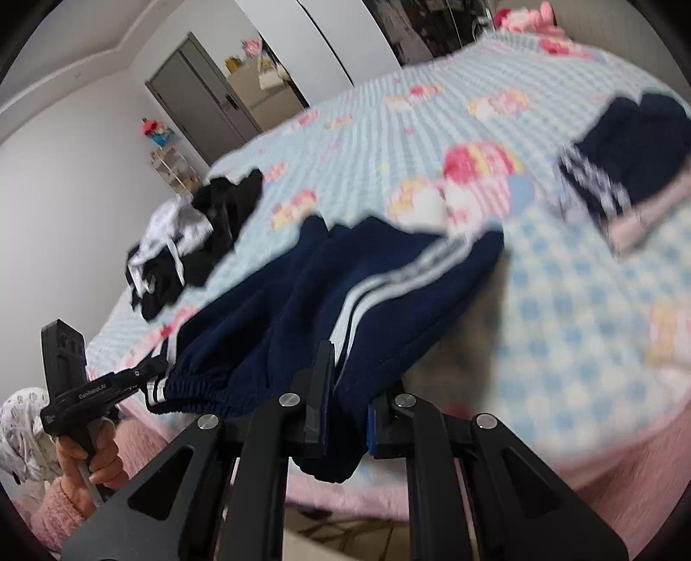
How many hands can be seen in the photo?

One

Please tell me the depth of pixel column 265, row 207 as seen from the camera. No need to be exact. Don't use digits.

Fifty-seven centimetres

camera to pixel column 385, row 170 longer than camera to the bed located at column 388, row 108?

No

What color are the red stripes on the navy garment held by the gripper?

The stripes are white, not red.

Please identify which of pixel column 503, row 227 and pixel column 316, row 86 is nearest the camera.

Pixel column 503, row 227

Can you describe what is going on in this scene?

A black gripper is holding a navy garment with white stripes over a bed with a checked, cartoon-patterned cover. Other clothes lie in piles on the bed, and a hand at the left holds another black device. A grey door and white walls are in the background.

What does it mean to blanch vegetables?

Boil them briefly, then cool them in ice water.

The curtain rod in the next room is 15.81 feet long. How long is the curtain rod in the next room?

The curtain rod in the next room is 15.81 feet long.

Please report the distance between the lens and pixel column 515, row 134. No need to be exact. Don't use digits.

Thirty-two centimetres

